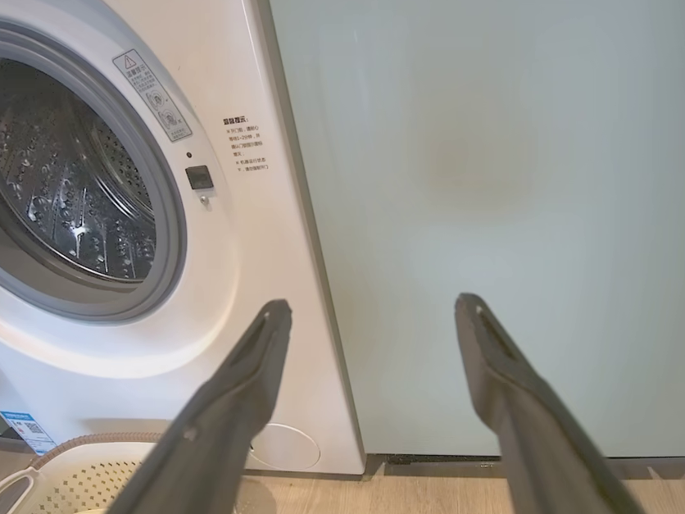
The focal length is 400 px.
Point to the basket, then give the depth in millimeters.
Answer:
[15, 488], 556 millimeters

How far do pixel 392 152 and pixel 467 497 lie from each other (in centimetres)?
50.3

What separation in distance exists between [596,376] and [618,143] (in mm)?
260

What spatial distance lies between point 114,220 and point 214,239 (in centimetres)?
17.7

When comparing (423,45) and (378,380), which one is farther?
(378,380)

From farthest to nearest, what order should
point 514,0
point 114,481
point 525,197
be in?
point 114,481, point 525,197, point 514,0

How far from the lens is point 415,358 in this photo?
0.449 metres

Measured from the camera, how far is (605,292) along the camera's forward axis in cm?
36.6

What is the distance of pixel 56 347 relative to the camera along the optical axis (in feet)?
1.921

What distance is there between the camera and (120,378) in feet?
1.861

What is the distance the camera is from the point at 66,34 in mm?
359

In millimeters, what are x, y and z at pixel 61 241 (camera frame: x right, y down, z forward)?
(-391, -21, 582)

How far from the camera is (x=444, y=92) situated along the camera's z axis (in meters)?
0.307

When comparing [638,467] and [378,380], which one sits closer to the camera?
[378,380]

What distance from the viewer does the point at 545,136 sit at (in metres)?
0.308

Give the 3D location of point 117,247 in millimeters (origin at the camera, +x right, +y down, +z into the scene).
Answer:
(-295, -11, 548)

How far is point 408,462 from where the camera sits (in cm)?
60.6

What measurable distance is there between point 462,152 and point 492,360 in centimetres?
27.6
